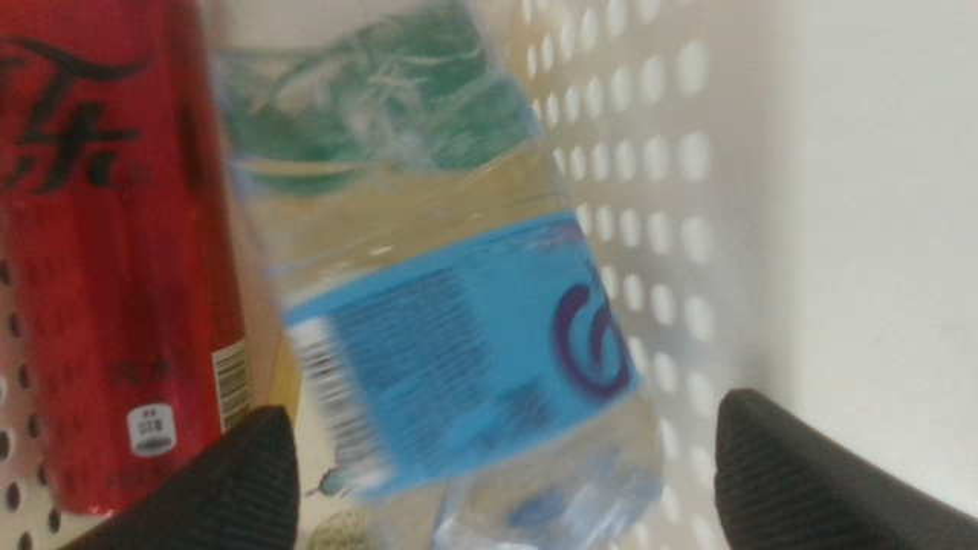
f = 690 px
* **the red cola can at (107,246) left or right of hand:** Left.
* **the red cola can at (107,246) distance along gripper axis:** 5.6cm.
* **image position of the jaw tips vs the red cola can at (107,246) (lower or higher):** Lower.
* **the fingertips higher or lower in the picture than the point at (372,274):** Lower.
